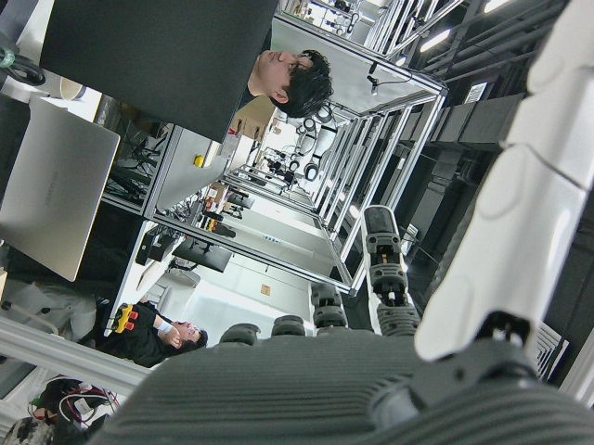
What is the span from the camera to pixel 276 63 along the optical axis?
1.26 metres

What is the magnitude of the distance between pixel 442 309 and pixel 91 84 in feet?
2.35

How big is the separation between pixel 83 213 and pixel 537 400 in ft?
2.93

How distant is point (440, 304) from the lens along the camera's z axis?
0.283ft

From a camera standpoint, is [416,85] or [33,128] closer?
[33,128]

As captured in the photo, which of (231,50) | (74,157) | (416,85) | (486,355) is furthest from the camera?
(416,85)

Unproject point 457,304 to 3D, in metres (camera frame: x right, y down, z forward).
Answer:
(0.031, 0.015, 0.083)

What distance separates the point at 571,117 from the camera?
77mm

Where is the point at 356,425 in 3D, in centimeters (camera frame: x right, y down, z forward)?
(1.1, 3.6, 7.7)

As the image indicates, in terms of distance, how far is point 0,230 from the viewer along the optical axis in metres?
0.89

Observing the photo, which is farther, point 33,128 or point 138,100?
point 33,128

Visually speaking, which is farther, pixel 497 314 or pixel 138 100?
pixel 138 100

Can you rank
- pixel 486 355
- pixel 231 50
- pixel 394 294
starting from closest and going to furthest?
pixel 486 355 < pixel 394 294 < pixel 231 50

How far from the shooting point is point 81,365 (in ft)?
1.79

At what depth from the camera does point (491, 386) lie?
7.2cm

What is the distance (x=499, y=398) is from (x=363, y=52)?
90.03 inches

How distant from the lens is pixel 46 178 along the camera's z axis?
85.2cm

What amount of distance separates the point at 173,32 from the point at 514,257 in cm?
66.5

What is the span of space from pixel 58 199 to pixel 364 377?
912 millimetres

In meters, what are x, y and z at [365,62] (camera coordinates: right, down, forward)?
(0.352, -0.859, 2.262)

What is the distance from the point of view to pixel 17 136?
2.571 ft

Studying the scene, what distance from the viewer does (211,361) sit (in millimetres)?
93
